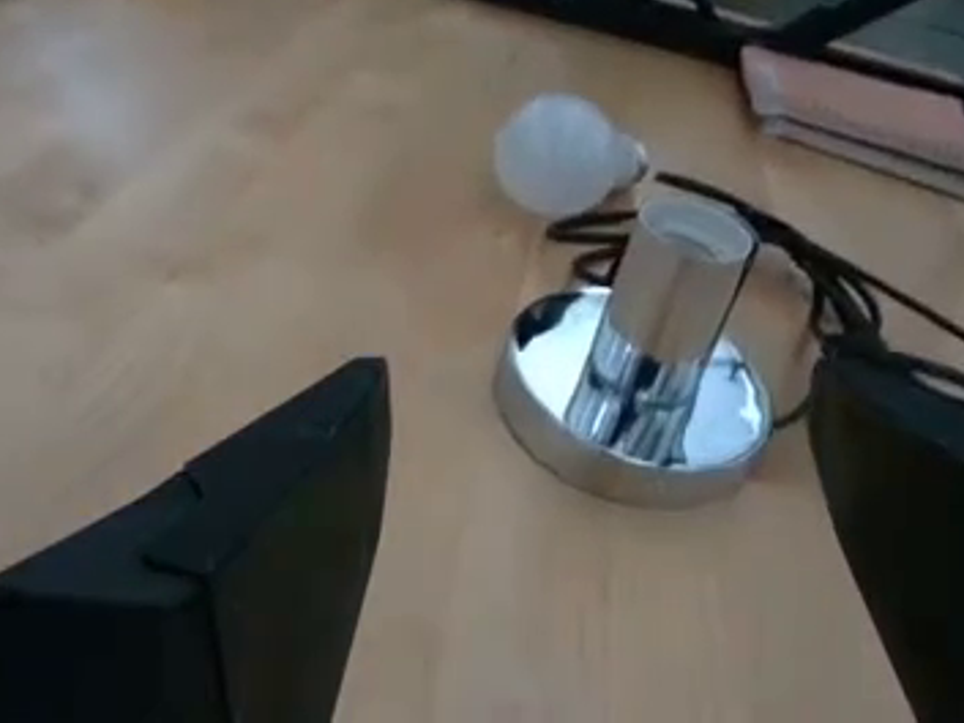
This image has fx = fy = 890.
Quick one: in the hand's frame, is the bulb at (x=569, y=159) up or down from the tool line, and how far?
50 mm down

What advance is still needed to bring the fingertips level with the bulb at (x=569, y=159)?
302 mm

